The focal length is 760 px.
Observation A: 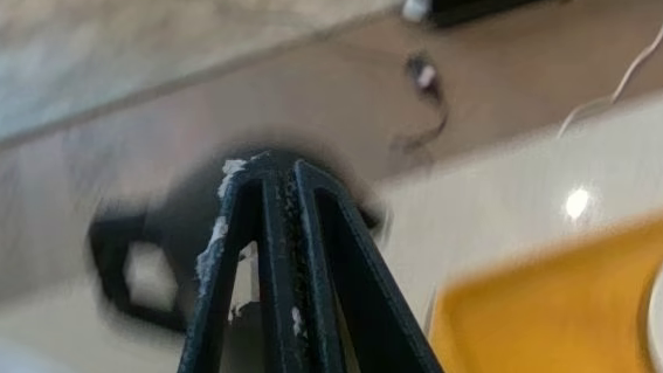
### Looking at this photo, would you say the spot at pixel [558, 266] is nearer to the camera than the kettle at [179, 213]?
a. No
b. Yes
a

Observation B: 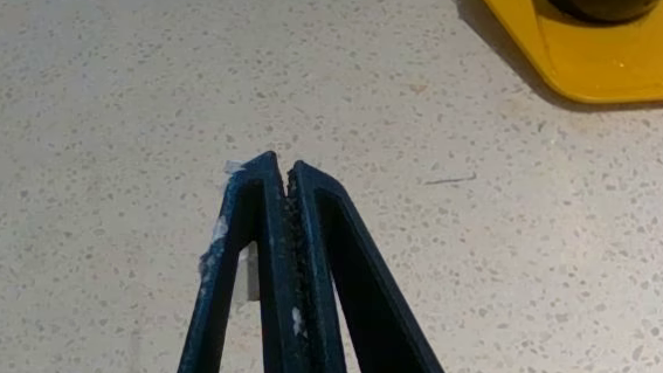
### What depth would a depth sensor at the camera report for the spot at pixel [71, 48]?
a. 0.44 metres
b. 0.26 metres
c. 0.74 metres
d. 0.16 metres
a

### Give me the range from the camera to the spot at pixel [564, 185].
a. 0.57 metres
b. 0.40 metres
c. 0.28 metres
b

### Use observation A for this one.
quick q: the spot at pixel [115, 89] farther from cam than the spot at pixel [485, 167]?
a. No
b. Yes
b

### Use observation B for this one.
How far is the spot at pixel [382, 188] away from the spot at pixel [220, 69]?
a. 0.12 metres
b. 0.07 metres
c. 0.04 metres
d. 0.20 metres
a

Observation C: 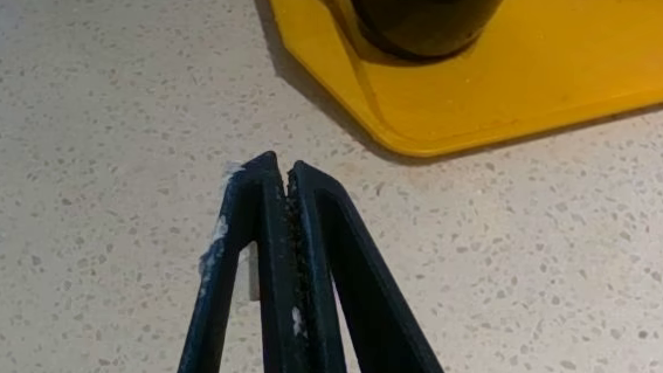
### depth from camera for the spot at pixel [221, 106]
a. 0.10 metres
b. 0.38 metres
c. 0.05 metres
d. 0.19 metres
b

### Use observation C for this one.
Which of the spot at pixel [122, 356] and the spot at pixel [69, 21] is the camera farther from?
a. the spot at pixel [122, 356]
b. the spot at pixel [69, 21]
b

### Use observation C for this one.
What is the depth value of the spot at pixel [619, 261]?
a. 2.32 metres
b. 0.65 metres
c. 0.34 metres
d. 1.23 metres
c

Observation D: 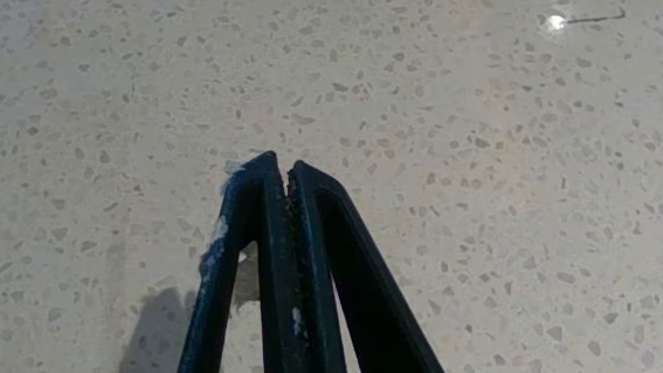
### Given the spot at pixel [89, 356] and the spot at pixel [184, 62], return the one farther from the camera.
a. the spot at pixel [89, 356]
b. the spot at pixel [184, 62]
b

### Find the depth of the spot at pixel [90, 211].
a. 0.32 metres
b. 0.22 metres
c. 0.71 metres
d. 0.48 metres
b

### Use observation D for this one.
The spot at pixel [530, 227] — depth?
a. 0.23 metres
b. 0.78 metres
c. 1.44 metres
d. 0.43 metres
a

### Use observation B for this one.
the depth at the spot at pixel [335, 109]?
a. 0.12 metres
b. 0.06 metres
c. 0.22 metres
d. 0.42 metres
d

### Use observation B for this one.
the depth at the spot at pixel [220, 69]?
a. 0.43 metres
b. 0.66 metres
a

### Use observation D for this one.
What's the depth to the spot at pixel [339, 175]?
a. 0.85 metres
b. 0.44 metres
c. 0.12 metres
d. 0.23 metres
d

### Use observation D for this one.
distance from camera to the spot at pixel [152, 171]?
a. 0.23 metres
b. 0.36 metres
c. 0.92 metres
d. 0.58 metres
a

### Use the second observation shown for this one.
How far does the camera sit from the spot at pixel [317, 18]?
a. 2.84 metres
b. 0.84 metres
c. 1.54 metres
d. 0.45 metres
d

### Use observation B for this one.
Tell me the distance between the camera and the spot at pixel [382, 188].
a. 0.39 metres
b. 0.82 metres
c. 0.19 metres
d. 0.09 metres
a

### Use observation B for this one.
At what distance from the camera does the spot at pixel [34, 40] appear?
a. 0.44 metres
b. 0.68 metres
a

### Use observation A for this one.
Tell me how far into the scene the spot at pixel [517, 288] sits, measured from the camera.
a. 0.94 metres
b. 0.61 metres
b

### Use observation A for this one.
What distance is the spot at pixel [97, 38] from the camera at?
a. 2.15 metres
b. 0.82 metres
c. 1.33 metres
a

